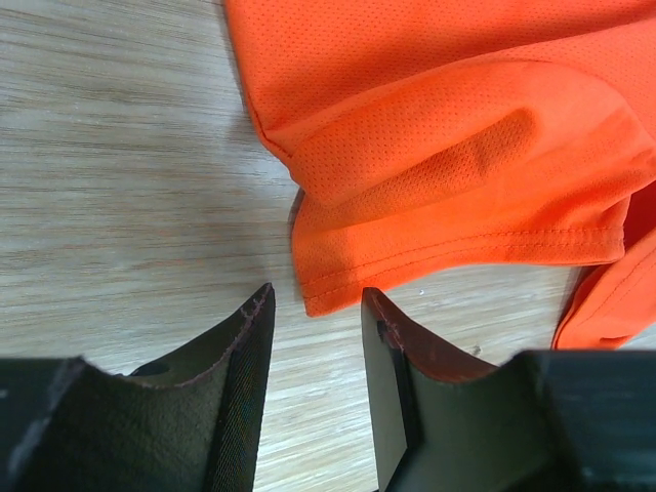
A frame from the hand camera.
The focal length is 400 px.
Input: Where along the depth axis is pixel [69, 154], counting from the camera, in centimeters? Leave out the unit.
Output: 10.5
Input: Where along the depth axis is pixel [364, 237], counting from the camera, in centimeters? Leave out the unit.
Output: 15.2
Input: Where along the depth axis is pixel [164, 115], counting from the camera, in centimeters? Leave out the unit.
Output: 11.1
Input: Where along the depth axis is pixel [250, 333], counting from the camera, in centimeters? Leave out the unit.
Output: 10.1
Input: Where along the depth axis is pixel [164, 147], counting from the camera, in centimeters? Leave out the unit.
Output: 11.5
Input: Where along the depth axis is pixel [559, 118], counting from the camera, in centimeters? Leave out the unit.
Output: 13.4
